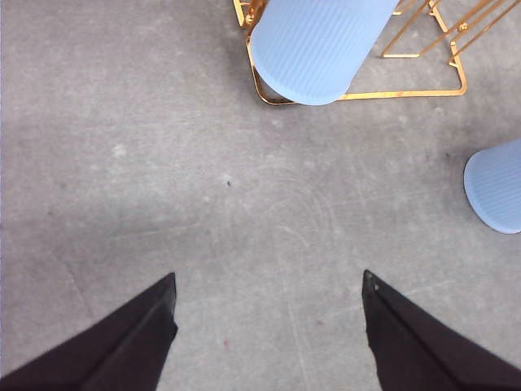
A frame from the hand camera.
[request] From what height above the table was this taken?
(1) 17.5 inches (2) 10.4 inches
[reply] (2)
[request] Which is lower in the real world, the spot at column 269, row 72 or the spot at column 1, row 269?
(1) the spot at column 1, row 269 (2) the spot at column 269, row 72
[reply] (1)
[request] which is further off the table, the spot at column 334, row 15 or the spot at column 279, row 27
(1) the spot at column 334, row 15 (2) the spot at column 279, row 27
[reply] (1)
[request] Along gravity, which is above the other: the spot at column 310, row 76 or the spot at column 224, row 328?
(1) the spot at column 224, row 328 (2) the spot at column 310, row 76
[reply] (2)
